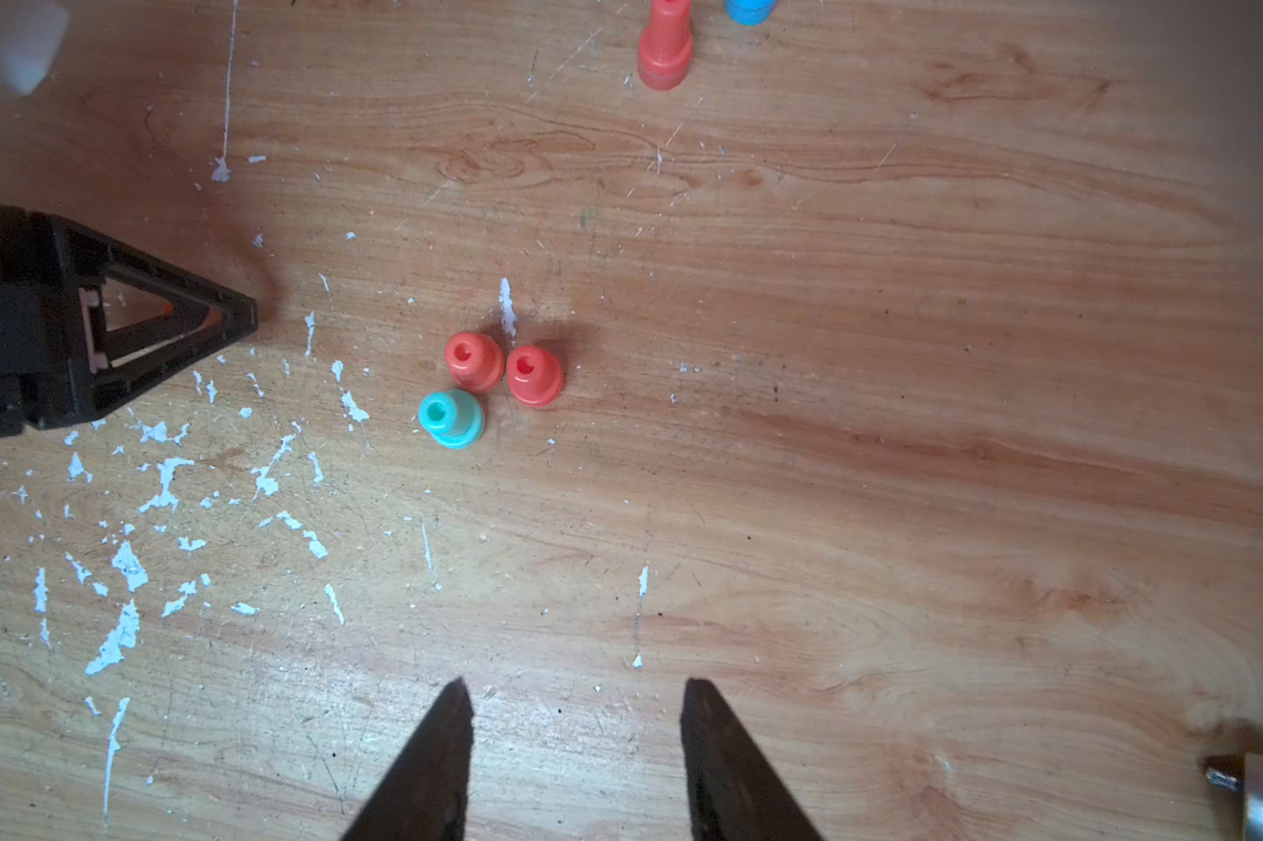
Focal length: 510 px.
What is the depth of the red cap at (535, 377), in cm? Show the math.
Real size ~ 2.8 cm
Edge pixels: (535, 346), (535, 407)
Apparent size = 407 - 346 = 61 px
Depth = focal length * real size / apparent size = 510 * 2.8 / 61 = 23.4 cm
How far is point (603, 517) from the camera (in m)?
0.240
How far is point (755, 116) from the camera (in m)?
0.255
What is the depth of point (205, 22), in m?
0.281
